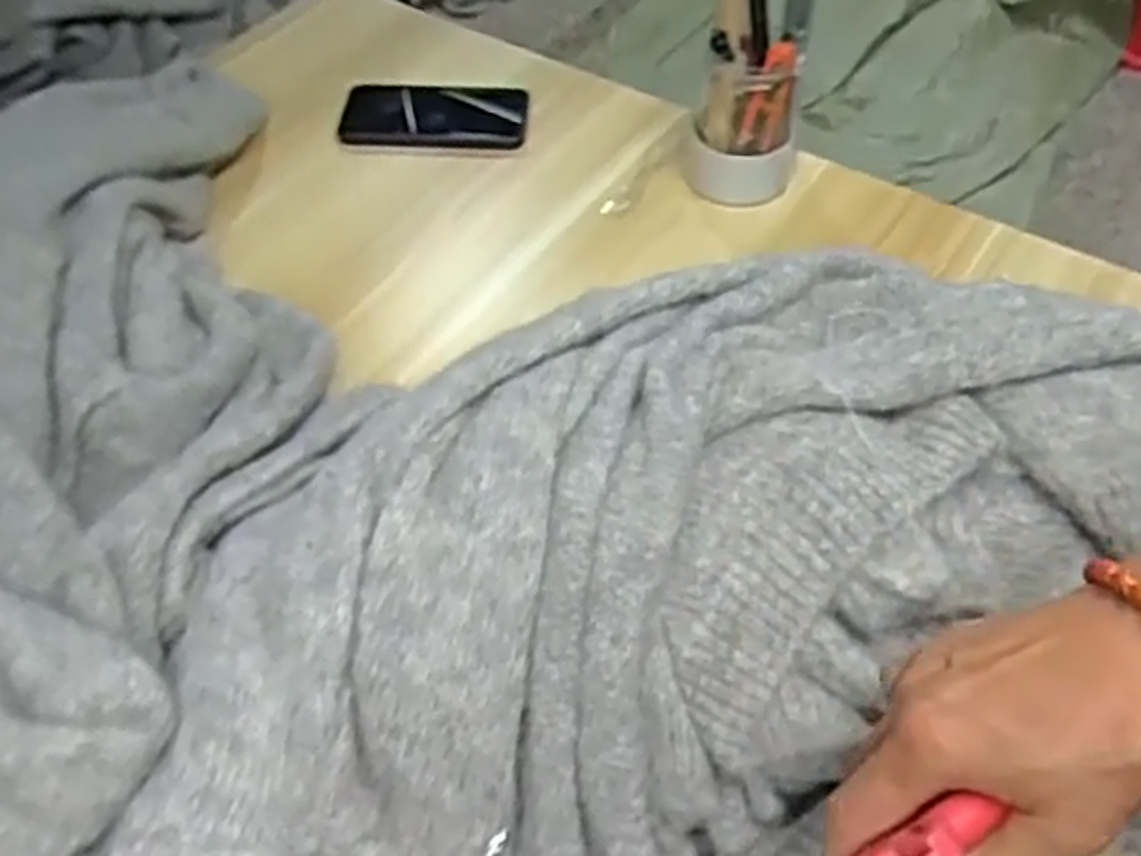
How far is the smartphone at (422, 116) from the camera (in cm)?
92.8
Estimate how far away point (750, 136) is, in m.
0.792
